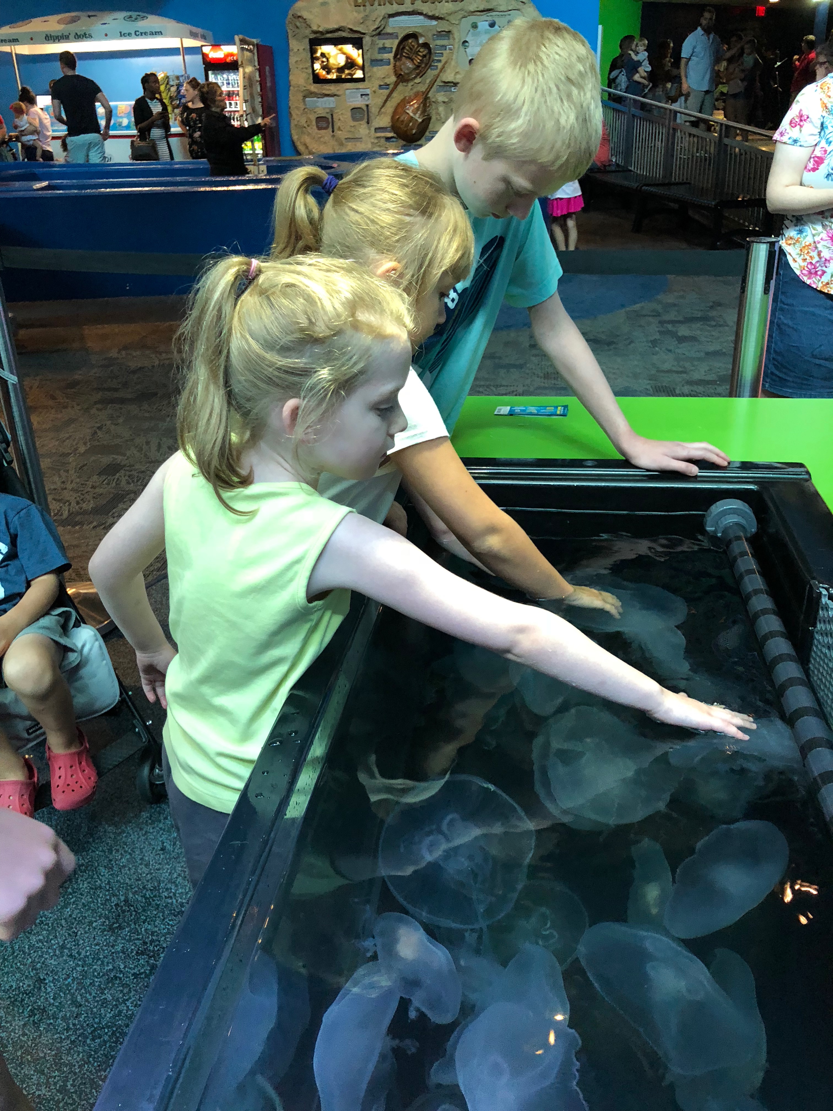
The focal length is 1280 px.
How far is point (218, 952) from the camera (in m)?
1.13
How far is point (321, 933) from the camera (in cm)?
123.4
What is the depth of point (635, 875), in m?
1.39
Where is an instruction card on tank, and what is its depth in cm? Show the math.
Location: (531, 410)
Edge pixels: (494, 411), (569, 408)
Apparent span = √((569 - 494)² + (411 - 408)²) = 75 px
Physical span ≈ 12.6 cm
Distance = focal length × physical span / apparent span = 1280 × 12.6 / 75 = 215.0 cm
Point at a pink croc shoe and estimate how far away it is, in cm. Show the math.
Location: (72, 777)
Edge pixels: (70, 809), (79, 729)
Apparent span = √((79 - 70)² + (809 - 729)²) = 81 px
Physical span ≈ 12.6 cm
Distance = focal length × physical span / apparent span = 1280 × 12.6 / 81 = 199.1 cm
